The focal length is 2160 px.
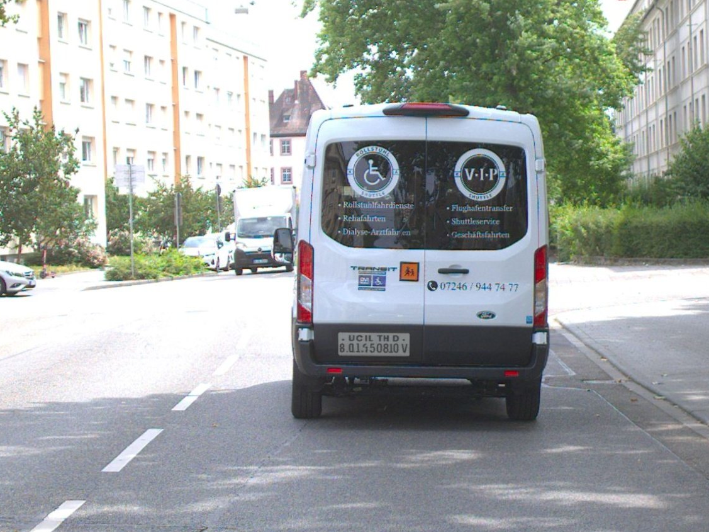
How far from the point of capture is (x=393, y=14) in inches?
2937

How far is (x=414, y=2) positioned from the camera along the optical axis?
74.1 meters

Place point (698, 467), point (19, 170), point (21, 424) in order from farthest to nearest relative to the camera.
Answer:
point (19, 170) → point (21, 424) → point (698, 467)

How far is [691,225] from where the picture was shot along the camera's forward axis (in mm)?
54557

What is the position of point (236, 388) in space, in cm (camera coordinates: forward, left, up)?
(2028, 111, -115)

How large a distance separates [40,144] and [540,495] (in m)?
68.3

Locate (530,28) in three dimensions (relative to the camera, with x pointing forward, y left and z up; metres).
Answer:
(72.68, -5.93, 7.96)

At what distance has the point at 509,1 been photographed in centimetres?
7185

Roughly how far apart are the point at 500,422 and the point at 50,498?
5.54m

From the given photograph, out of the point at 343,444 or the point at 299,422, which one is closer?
the point at 343,444

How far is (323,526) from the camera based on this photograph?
11.2m

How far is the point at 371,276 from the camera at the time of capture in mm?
15971

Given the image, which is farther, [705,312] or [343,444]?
[705,312]

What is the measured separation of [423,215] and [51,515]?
16.5 feet

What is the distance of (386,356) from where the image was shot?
52.2 ft

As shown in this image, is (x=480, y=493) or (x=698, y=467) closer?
(x=480, y=493)

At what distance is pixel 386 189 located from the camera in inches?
629

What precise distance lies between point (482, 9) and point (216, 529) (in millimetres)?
64600

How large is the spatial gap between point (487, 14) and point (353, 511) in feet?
203

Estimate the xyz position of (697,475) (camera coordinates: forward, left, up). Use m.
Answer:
(13.66, -2.18, -1.32)

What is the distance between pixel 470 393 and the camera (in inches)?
670

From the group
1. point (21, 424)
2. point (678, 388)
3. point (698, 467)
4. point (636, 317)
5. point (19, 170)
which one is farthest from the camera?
point (19, 170)

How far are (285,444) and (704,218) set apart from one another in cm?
3980
